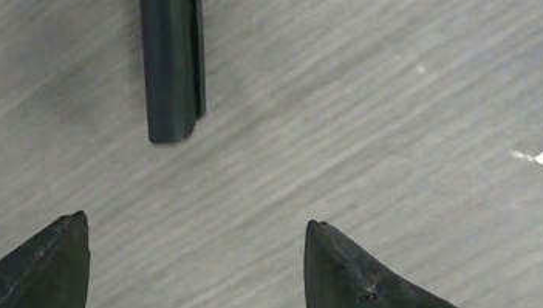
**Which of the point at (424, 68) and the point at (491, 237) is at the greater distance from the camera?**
point at (491, 237)

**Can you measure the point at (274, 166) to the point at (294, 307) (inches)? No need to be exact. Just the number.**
2

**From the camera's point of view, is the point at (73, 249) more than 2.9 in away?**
Yes.

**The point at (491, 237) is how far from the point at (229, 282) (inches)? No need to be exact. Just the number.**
3

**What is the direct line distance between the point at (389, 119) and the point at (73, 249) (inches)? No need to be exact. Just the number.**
4

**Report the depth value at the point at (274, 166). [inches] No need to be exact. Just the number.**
7

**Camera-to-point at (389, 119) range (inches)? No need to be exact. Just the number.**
7

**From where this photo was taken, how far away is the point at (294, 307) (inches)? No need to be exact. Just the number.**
8

